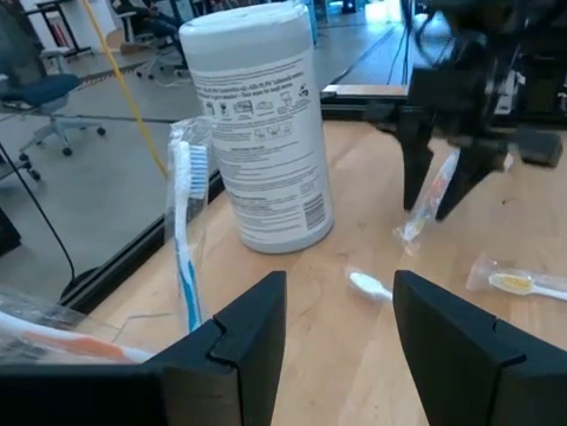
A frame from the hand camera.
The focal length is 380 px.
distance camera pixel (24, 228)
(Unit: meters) 2.3
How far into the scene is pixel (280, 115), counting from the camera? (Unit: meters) 0.3
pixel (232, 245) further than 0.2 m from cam Yes
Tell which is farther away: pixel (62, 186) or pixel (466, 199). pixel (62, 186)
